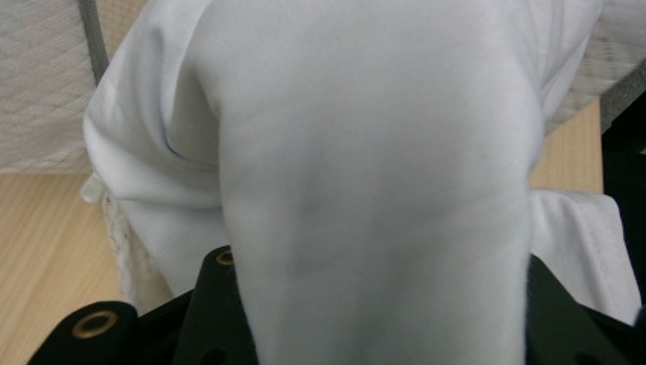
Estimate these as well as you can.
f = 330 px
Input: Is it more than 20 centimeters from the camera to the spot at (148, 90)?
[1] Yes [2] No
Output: 2
